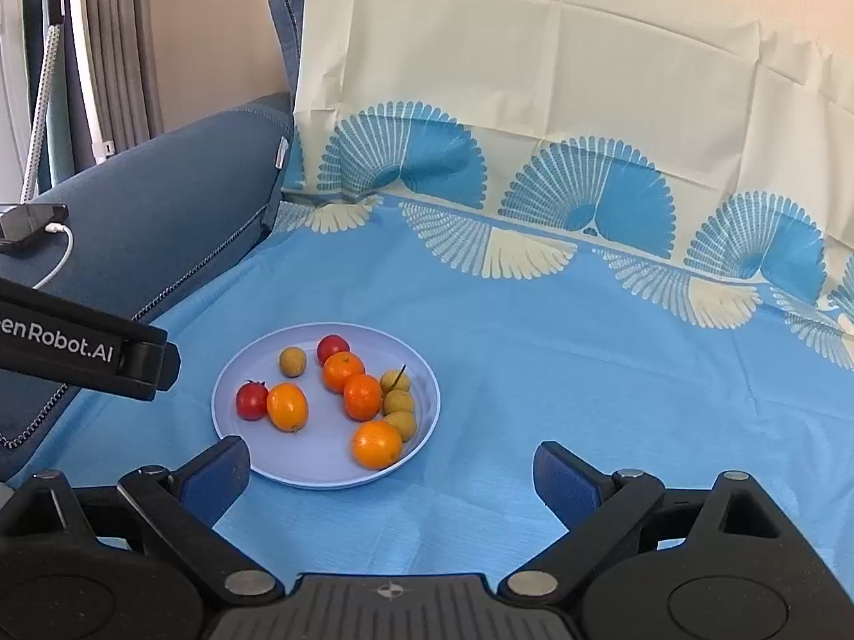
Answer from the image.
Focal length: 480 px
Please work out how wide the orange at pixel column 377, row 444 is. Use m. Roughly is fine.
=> approximately 0.04 m
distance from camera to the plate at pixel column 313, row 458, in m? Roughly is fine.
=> approximately 0.37 m
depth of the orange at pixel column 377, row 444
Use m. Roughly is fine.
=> approximately 0.35 m
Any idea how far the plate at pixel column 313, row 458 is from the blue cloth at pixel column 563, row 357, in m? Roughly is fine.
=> approximately 0.27 m
